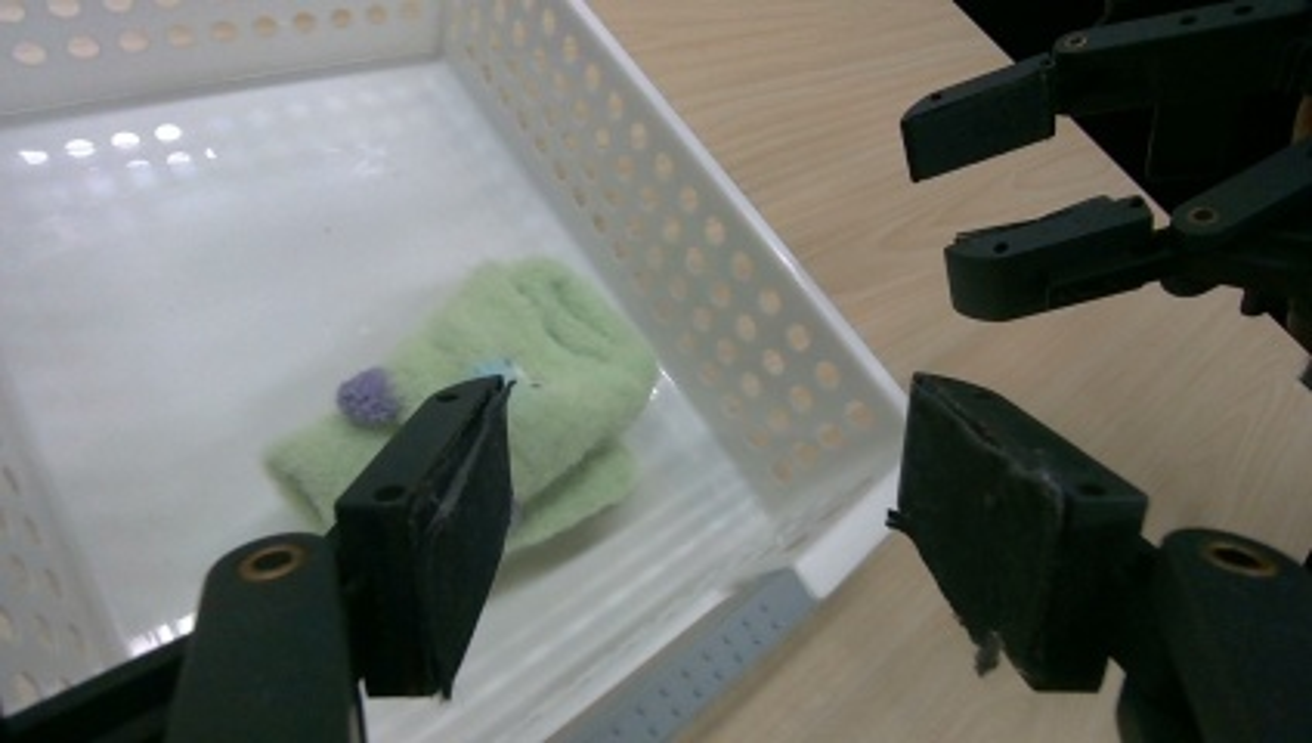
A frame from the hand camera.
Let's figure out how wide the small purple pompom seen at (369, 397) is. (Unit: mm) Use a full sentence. The small purple pompom seen at (369, 397) has a width of 15 millimeters.
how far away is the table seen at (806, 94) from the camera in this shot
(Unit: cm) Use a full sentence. The camera sees the table seen at (806, 94) at a depth of 40.9 centimeters.
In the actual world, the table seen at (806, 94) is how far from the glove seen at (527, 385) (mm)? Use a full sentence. The direct distance between the table seen at (806, 94) and the glove seen at (527, 385) works out to 302 millimeters.
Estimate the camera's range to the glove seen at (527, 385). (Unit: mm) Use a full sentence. From the viewpoint of this photo, the glove seen at (527, 385) is 197 millimeters away.
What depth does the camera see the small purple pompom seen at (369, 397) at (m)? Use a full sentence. Relative to the camera, the small purple pompom seen at (369, 397) sits at a depth of 0.182 meters.
